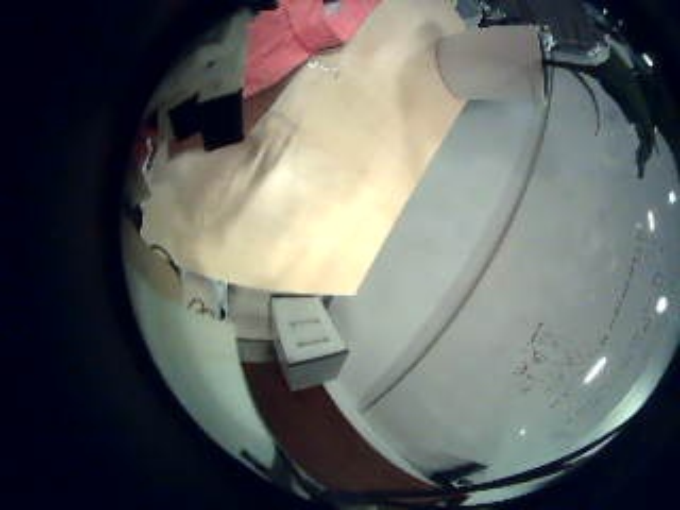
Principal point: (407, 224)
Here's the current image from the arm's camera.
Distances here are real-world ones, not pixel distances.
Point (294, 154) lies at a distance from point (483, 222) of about 28 inches.
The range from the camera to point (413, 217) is 34 inches.
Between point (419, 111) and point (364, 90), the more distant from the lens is point (419, 111).
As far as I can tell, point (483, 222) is 27 inches from the camera.
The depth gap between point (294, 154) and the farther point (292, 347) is 17 inches.
